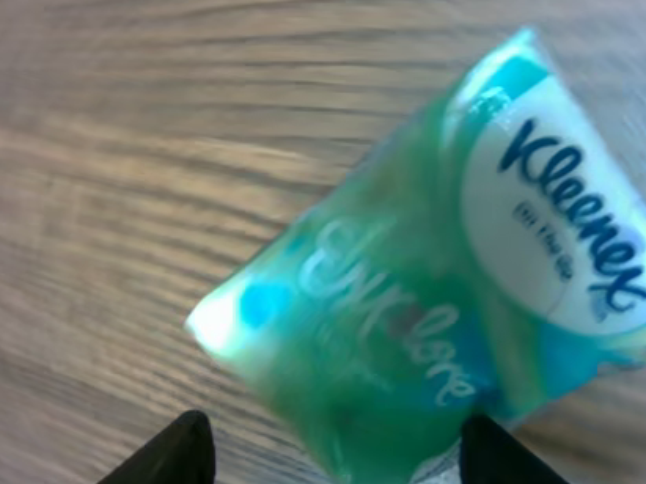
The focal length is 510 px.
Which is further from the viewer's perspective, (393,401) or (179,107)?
(179,107)

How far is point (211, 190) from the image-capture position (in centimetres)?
13.1

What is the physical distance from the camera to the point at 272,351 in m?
0.09

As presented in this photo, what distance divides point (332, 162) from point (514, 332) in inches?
2.34

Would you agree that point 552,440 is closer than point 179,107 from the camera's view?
Yes

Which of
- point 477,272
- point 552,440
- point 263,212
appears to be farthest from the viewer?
point 263,212

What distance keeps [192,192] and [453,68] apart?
70 millimetres

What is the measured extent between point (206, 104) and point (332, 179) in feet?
0.13

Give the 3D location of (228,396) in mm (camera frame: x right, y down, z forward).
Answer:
(-24, 40, 130)

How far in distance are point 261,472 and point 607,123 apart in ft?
0.37

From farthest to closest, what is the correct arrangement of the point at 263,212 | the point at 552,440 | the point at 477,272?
1. the point at 263,212
2. the point at 552,440
3. the point at 477,272

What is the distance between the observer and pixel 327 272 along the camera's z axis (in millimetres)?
82

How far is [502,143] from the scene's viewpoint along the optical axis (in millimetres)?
71

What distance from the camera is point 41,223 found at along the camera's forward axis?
15.0 cm

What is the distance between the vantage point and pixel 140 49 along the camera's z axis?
13.7 centimetres

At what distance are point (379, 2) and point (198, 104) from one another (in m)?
0.05

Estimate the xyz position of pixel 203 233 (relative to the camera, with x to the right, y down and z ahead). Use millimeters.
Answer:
(-30, -2, 132)

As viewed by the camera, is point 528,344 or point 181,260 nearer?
point 528,344

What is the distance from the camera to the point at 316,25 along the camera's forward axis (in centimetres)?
12.0

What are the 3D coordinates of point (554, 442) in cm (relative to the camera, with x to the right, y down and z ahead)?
(4.9, 4.2, 10.4)

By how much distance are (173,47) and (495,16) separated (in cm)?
8.0

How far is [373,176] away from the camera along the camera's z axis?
79mm

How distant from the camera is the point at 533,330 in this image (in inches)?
3.02
